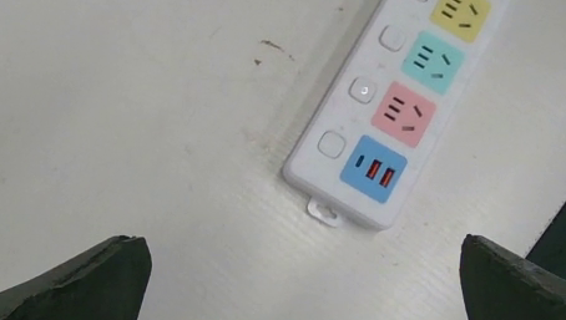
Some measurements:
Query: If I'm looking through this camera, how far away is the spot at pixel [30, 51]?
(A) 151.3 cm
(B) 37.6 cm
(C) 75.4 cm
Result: B
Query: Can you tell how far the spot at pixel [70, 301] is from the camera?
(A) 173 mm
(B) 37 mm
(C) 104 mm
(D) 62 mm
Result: C
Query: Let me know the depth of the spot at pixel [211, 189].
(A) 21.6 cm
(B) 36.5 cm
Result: B
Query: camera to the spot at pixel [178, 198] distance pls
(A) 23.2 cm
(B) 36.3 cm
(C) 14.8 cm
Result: B
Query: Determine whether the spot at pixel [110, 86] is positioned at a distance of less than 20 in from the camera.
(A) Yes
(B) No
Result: A
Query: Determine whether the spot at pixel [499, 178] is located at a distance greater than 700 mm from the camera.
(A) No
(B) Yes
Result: A
